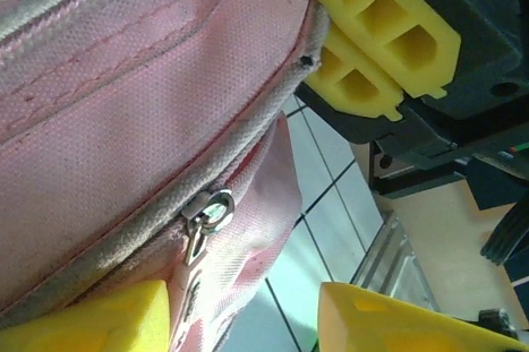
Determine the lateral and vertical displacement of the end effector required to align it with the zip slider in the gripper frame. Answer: Left 0.6 cm; up 1.9 cm
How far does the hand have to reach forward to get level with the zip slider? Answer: About 0.7 cm
